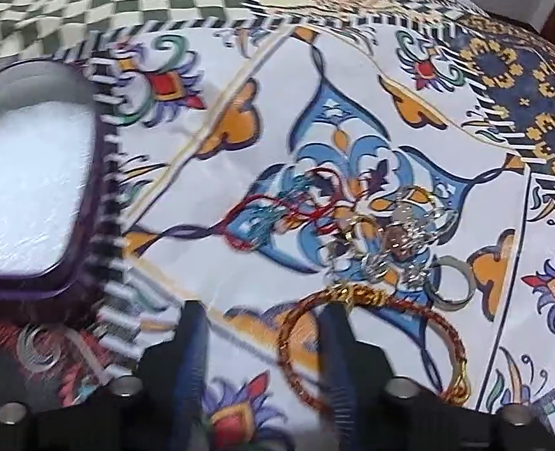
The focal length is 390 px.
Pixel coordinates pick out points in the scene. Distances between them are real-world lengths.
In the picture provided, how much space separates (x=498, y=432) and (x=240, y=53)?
16.8cm

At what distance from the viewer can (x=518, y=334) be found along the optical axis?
0.418 ft

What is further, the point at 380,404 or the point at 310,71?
the point at 310,71

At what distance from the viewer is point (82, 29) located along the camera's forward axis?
160 mm

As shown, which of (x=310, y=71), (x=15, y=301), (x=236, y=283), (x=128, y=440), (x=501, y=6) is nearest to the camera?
(x=128, y=440)

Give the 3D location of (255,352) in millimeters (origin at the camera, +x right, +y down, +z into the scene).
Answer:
(-7, 40, 119)

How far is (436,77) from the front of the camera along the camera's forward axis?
19.6 centimetres

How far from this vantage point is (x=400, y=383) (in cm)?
8.0

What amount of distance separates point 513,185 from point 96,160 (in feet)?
0.596

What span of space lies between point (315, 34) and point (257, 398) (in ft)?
0.538

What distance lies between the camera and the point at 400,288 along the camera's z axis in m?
0.143

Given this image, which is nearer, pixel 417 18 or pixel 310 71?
pixel 310 71

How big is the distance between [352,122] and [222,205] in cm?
7.1

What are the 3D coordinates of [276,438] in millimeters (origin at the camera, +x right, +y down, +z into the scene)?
(0, 63, 105)

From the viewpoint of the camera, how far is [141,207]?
0.467 ft

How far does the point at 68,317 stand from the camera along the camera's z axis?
0.114m

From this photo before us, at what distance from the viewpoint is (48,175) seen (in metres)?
0.115
